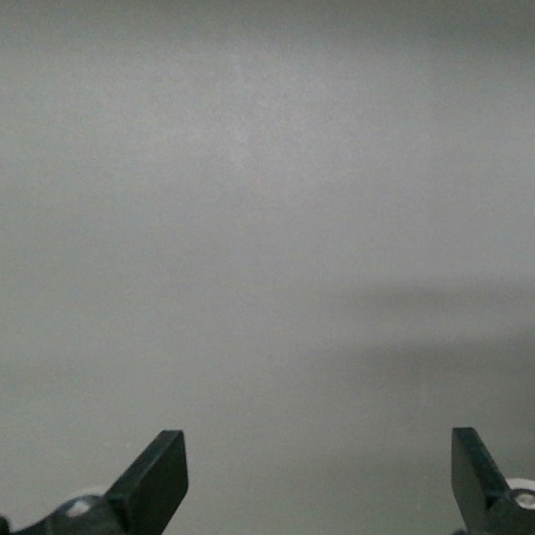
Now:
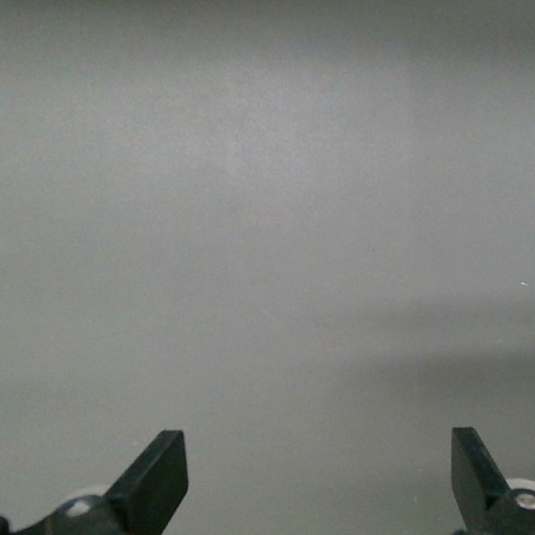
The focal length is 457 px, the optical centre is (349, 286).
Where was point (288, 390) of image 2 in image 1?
[291, 394]
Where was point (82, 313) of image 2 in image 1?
[74, 309]
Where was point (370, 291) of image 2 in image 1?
[381, 293]
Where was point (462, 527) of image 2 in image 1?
on the gripper
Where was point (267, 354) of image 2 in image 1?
[270, 356]
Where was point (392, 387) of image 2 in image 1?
[399, 393]
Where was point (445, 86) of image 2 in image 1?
[468, 78]
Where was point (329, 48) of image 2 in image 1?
[347, 33]
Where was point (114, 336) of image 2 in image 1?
[108, 334]
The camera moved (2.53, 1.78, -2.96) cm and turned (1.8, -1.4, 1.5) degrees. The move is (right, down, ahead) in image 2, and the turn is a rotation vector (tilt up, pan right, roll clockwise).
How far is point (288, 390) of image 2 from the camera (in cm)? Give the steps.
Same point in image 1: (291, 394)
Lens distortion: small
Corrected for the turn = (291, 394) rotated by (-1.8, 1.4, -1.5) degrees = (305, 410)
Disparity in y = 410 - 390 = 20 px
Pixels from centre = 410 - 286 = 124 px
Depth = (focal length · move down - pixels from centre · move ahead) / disparity = (457 · 1.78 - 124 · (-2.96)) / 20 = (813.46 - (-367.04)) / 20 = 1180.5 / 20 = 59.0 cm
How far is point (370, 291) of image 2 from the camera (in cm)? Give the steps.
Same point in image 1: (381, 293)
Lens distortion: small
Corrected for the turn = (381, 293) rotated by (-1.8, 1.4, -1.5) degrees = (393, 306)
Disparity in x = 393 - 370 = 23 px
Pixels from centre = 393 - 349 = 44 px
Depth = (focal length · move right - pixels from centre · move ahead) / disparity = (457 · 2.53 - 44 · (-2.96)) / 23 = (1156.21 - (-130.24)) / 23 = 1286.45 / 23 = 55.9 cm
